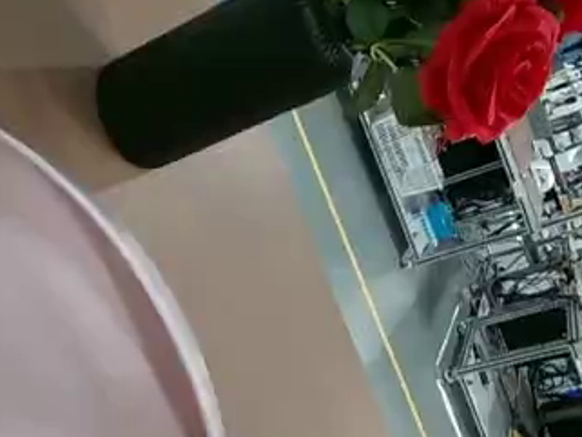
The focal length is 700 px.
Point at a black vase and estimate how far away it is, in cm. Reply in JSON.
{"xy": [267, 53], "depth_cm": 49.5}
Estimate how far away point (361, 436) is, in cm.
80.5
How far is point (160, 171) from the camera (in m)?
0.609
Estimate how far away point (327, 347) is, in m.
0.797
